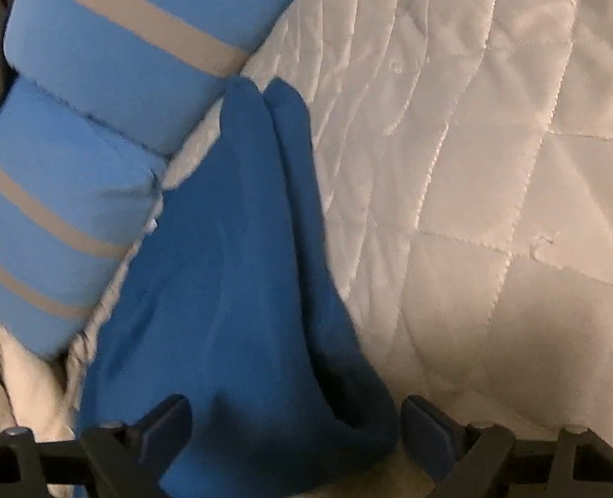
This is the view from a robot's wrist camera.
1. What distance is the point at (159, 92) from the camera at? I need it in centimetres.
Around 46.4 cm.
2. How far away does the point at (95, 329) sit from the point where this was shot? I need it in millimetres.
Somewhere near 749 mm.
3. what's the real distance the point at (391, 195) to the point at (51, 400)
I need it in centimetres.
Around 84.5 cm.
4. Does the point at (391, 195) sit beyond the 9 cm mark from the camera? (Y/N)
Y
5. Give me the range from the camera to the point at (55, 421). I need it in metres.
I'd say 0.720 m.
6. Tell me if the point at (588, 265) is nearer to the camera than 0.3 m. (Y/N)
Y
